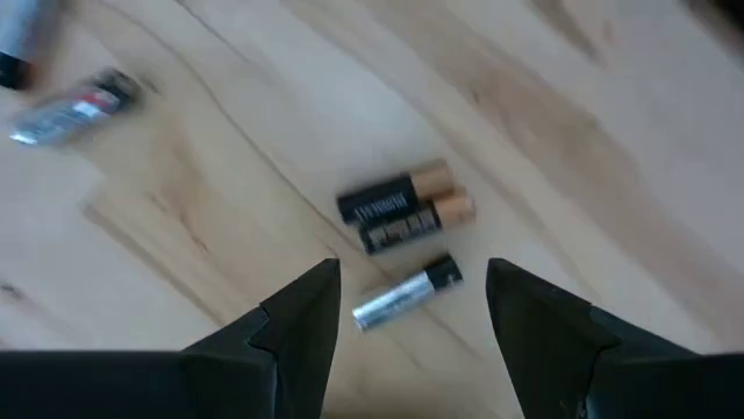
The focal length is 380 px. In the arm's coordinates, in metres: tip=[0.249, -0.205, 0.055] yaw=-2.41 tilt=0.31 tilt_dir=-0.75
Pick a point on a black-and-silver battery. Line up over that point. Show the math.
Black-and-silver battery: at (440, 275)
Going straight down, the gripper lands at: (406, 246)
Error right in the picture: about 0.014 m
Error up in the picture: about -0.013 m
Picture right, in the arm's axes = (cos(yaw), sin(yaw)) = (cos(-2.41), sin(-2.41)) = (-0.744, -0.668)
Picture up, in the arm's axes = (-sin(yaw), cos(yaw)) = (0.668, -0.744)
Move = error right * picture right + error up * picture up = 0.014 * (-0.744, -0.668) + (-0.013) * (0.668, -0.744) = (-0.019, 0.000) m
Target = tip + move = (0.249, -0.205) + (-0.019, 0.000) = (0.230, -0.205) m
Distance to move = sqrt((-0.019)^2 + 0.000^2) = 0.019 m
Lined up before moving (within 0.02 m)? 0.019 < 0.02, so yes
